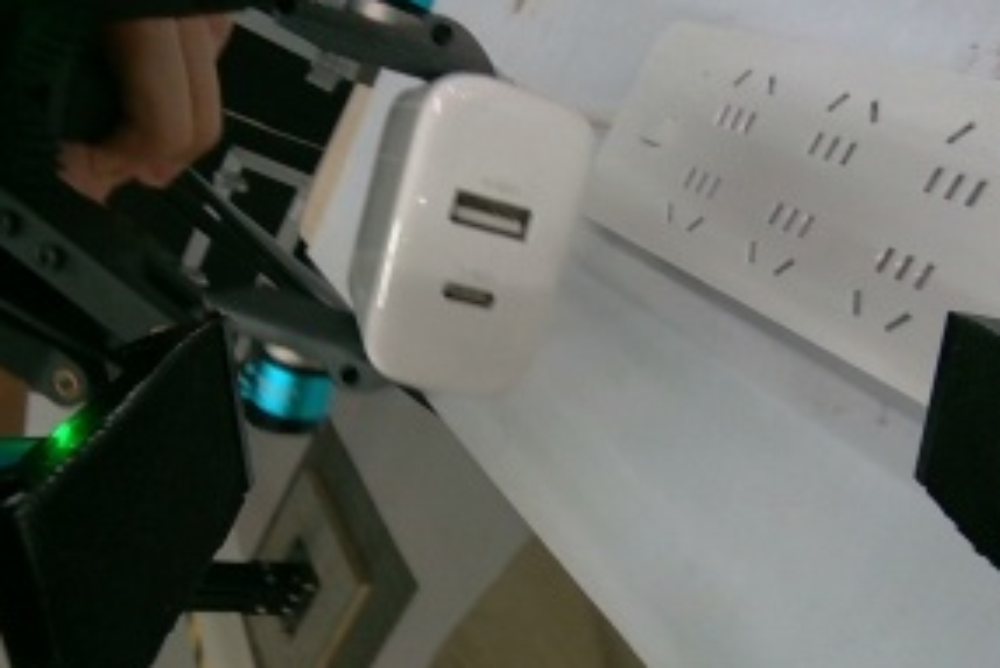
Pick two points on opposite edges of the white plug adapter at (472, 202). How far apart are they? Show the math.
Physical size ≈ 5.2 cm
Edges: (423, 385), (505, 85)
Apparent size = sqrt((505 - 423)^2 + (385 - 85)^2) = 311 px
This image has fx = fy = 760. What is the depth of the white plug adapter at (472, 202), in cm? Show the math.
Depth = focal length * physical size / apparent size = 760 * 5.2 / 311 = 12.7 cm
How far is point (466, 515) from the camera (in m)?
1.66
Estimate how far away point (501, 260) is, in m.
0.13
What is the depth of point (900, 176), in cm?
22.1
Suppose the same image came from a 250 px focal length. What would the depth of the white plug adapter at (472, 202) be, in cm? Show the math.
Depth = focal length * physical size / apparent size = 250 * 5.2 / 311 = 4.2 cm
